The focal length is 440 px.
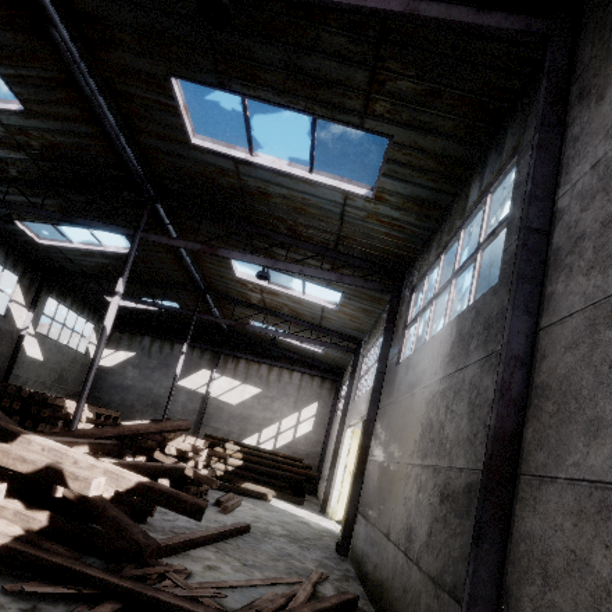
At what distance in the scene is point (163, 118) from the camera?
1026 centimetres

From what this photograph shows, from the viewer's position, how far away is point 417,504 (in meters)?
6.41

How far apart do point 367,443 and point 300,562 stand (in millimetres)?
3661

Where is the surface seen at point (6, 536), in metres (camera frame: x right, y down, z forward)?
(-3.69, 2.83, 4.91)

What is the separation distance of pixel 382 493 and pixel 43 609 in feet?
20.9

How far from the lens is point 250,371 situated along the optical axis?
28071 mm

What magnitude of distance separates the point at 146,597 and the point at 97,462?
235cm

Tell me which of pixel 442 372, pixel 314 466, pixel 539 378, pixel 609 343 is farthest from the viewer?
pixel 314 466

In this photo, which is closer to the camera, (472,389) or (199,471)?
(472,389)

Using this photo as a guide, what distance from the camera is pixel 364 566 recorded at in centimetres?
865

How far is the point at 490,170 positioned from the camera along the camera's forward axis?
7.40 meters

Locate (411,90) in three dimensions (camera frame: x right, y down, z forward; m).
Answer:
(1.61, -3.31, 7.57)

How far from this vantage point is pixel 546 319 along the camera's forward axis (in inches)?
167

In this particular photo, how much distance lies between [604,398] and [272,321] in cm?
2018

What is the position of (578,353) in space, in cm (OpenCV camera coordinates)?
(208, 39, 358)

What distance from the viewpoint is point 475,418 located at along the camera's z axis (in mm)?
5184

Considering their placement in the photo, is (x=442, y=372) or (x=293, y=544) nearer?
(x=442, y=372)

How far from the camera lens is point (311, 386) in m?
27.9

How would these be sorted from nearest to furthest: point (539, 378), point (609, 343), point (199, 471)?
point (609, 343) < point (539, 378) < point (199, 471)

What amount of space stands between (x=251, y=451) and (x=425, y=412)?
55.4ft

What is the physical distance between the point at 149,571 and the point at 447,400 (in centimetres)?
488

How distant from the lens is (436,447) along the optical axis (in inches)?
246

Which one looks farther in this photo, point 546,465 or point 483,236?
point 483,236
